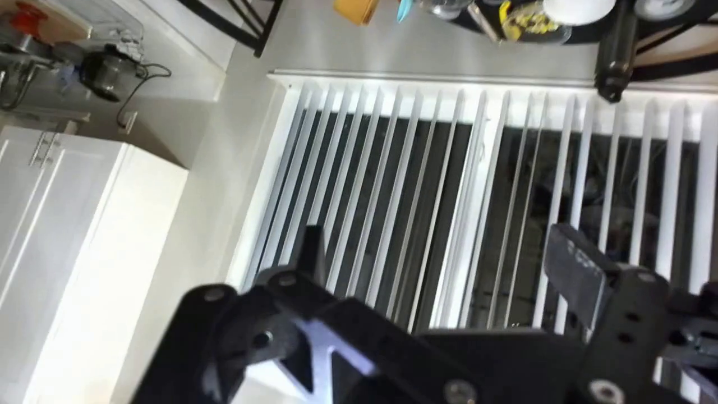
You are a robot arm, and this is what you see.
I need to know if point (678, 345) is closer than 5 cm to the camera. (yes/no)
no
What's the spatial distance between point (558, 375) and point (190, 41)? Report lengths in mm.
It's about 1777 mm.
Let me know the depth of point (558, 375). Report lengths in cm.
8.5 cm from the camera.
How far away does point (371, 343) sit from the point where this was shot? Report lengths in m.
The depth is 0.085 m.
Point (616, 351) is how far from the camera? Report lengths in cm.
About 8.3 cm from the camera.
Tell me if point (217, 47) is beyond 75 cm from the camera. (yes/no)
yes
